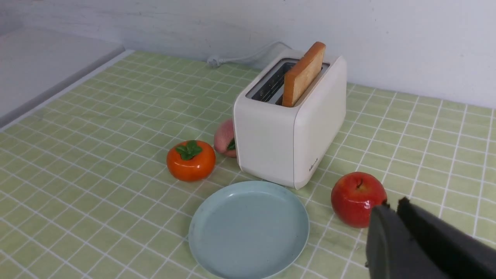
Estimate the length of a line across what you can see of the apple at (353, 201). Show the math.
Real size ~ 8.1 cm
Edges: (340, 219), (373, 176)
Size in pixels = sqrt((373 - 340)**2 + (219 - 176)**2) = 54 px
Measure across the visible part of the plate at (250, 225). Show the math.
Real size ~ 18.8 cm
Edges: (189, 229), (309, 229)
Size in pixels = 309 - 189 = 120 px
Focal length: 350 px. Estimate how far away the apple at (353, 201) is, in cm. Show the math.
Depth = focal length * real size / size in pixels = 350 * 8.1 / 54 = 52.5 cm
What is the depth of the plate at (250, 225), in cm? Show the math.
Depth = focal length * real size / size in pixels = 350 * 18.8 / 120 = 54.8 cm
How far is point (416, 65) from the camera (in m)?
0.755
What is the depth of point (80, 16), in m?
1.309
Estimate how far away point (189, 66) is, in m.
1.069
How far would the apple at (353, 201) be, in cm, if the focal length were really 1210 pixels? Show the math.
Depth = focal length * real size / size in pixels = 1210 * 8.1 / 54 = 181.5 cm
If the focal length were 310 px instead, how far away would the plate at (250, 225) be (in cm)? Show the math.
Depth = focal length * real size / size in pixels = 310 * 18.8 / 120 = 48.6 cm
